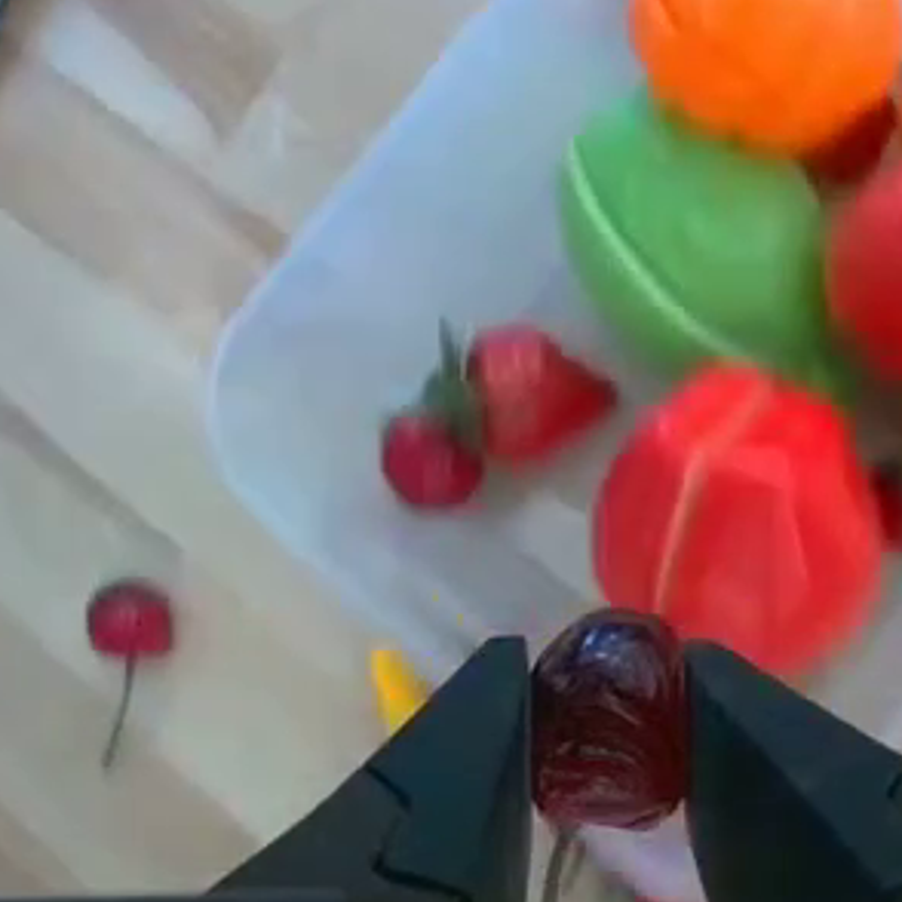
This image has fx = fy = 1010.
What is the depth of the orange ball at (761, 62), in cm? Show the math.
True span ≈ 4.9 cm
Endpoints: (642, 62), (900, 62)
Span in pixels = 900 - 642 = 258 px
Distance = focal length × true span / span in pixels = 1010 × 4.9 / 258 = 19.2 cm
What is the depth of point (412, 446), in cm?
23.0
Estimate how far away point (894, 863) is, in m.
0.061
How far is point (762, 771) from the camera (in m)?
0.080
